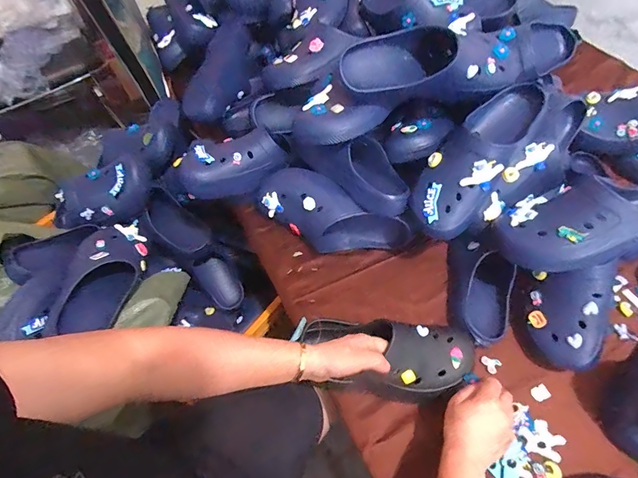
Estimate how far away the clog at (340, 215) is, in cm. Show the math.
Edges: (269, 175), (399, 249)
Physical span ~ 27.2 cm
Span in pixels = sqrt((399 - 269)**2 + (249 - 175)**2) = 150 px
Focal length ~ 370 px
Depth = focal length * physical span / span in pixels = 370 * 27.2 / 150 = 67.1 cm
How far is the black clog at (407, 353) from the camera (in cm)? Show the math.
Edges: (297, 340), (474, 361)
Physical span ~ 26.7 cm
Span in pixels = sqrt((474 - 297)**2 + (361 - 340)**2) = 178 px
Depth = focal length * physical span / span in pixels = 370 * 26.7 / 178 = 55.5 cm
